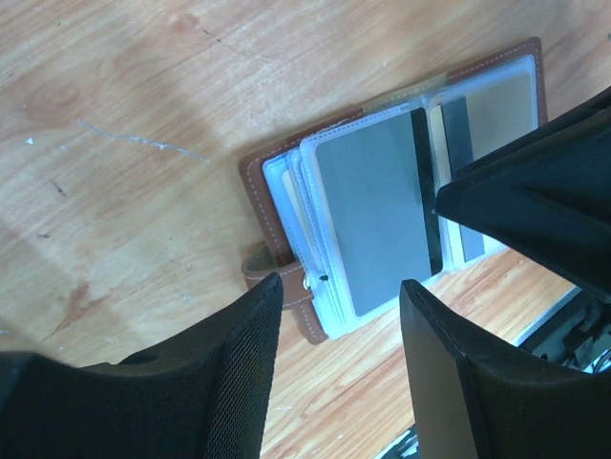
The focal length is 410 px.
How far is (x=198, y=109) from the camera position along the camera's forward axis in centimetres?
15.5

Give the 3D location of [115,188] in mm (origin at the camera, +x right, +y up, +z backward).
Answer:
(-68, 15, -156)

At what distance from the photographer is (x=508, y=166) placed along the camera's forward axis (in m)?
0.144

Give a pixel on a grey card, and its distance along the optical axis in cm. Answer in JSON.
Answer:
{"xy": [375, 215], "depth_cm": 18.1}

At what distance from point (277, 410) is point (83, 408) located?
0.646 feet

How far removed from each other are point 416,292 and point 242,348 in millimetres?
58

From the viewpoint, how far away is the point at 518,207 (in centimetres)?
14.8

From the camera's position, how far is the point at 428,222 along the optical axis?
0.631 feet

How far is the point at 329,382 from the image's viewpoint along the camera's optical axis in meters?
0.228

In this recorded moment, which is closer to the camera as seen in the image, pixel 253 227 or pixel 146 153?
pixel 146 153

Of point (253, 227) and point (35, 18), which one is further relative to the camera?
point (253, 227)

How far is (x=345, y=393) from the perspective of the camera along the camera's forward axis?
9.28 inches

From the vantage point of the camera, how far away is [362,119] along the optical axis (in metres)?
0.166

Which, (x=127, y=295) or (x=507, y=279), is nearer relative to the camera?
(x=127, y=295)

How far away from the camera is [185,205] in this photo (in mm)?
167

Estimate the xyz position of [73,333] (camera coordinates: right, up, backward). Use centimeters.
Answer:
(-9.1, -4.1, -17.1)

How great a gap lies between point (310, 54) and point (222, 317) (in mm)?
108

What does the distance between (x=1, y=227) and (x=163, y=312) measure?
0.064 meters
